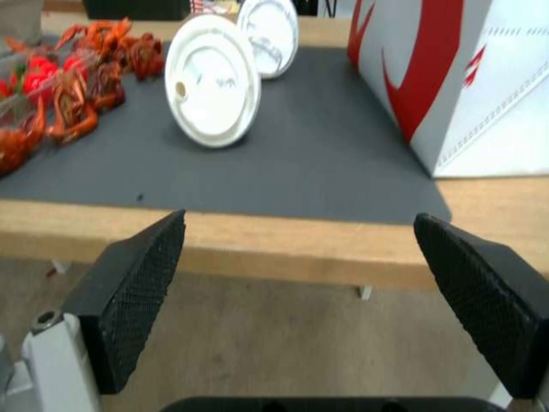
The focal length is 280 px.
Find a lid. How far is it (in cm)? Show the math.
Pixel: (212, 83)
Opposite edges: (166, 93), (255, 68)
Size in pixels = √((255 - 166)² + (93 - 68)²) = 92 px
Physical size ≈ 8.5 cm
Depth = focal length · physical size / size in pixels = 280 · 8.5 / 92 = 25.9 cm
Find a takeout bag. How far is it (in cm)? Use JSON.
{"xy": [456, 69], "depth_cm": 20.5}
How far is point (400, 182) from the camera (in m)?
0.24
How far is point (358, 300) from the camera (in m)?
1.12
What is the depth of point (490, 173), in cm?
23.8
